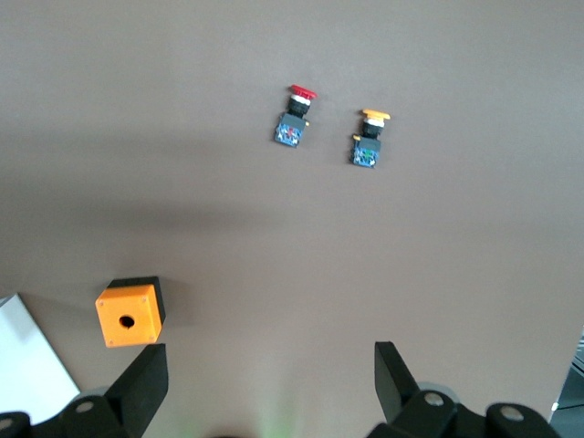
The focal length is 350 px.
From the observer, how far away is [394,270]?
1.931 feet

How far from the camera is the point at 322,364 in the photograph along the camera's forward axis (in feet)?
2.075

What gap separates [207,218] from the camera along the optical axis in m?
0.529

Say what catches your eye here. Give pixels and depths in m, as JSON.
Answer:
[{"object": "cabinet", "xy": [27, 352], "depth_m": 0.510}]

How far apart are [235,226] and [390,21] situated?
358 millimetres

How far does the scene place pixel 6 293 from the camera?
1.741 feet

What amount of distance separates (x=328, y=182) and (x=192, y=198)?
20.2cm

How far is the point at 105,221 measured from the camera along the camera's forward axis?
20.21 inches

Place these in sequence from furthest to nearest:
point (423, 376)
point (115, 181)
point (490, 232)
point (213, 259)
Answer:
point (423, 376), point (490, 232), point (213, 259), point (115, 181)

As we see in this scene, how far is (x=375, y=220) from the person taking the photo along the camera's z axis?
0.557m

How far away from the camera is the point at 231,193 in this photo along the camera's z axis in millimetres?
521

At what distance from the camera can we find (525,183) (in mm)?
564

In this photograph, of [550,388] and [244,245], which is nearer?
[244,245]

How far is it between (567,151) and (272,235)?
19.10 inches

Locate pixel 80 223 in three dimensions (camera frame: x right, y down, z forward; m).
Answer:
(-0.311, 0.004, 0.511)

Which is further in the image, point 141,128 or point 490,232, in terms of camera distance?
point 490,232

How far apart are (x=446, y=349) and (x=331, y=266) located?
0.286 meters

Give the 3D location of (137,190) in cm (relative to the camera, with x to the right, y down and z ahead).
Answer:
(-22.5, -4.3, 50.5)
